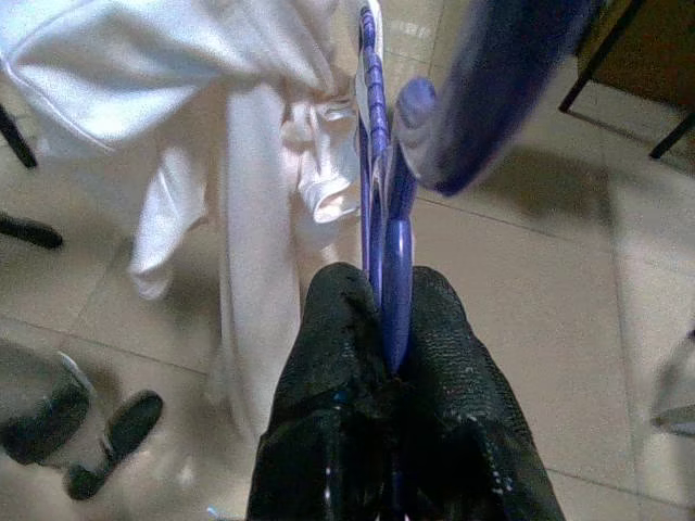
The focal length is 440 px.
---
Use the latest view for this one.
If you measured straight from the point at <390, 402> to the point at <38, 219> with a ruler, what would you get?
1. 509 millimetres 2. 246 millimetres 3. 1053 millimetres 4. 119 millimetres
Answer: 3
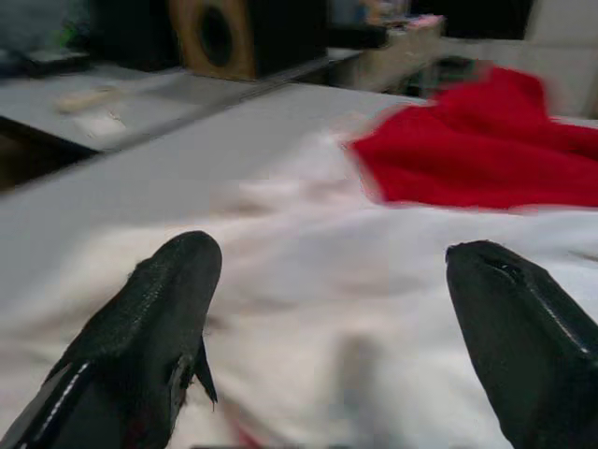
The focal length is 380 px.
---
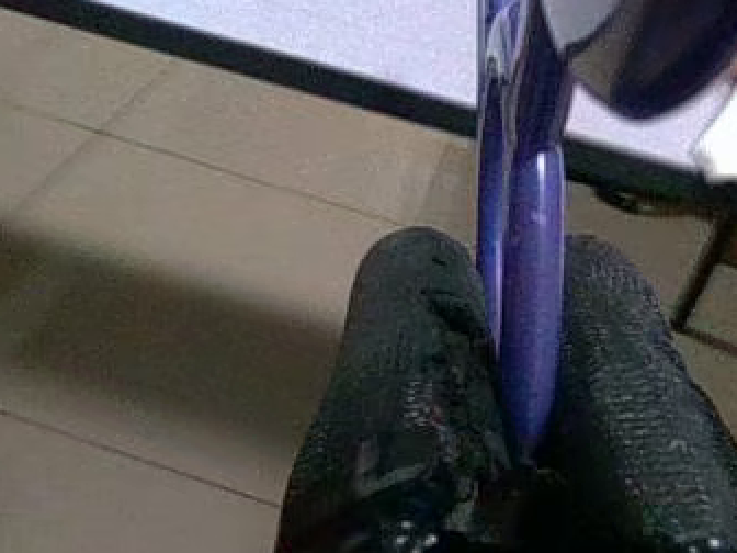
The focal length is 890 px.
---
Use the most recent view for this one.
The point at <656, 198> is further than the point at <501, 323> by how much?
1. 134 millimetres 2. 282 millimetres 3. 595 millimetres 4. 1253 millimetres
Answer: 2
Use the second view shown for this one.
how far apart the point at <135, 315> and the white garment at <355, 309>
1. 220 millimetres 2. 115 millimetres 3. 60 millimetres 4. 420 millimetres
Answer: 2
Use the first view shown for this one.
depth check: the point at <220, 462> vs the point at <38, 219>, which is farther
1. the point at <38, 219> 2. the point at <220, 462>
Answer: 1
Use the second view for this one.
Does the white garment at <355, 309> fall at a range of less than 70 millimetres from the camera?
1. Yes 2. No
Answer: 2
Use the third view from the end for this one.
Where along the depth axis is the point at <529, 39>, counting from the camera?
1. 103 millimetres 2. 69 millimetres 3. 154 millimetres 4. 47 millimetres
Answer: 4
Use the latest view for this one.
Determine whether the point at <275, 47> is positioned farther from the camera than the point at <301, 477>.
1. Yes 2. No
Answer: 1
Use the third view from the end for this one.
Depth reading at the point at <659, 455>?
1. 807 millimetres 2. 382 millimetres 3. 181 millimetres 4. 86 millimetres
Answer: 1
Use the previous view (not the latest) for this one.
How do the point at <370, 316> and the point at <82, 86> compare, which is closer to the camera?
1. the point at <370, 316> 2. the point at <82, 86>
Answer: 1
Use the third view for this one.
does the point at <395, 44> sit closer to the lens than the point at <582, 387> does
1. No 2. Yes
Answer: 1
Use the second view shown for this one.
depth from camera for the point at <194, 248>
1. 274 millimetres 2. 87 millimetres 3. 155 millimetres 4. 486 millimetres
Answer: 2
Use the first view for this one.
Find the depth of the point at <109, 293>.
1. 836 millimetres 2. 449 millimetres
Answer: 1
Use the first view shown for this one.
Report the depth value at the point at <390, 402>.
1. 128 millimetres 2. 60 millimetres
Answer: 2
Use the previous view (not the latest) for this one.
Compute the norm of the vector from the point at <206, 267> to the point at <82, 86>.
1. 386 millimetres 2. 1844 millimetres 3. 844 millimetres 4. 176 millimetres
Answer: 3
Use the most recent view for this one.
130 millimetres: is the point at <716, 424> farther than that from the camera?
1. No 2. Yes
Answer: 1
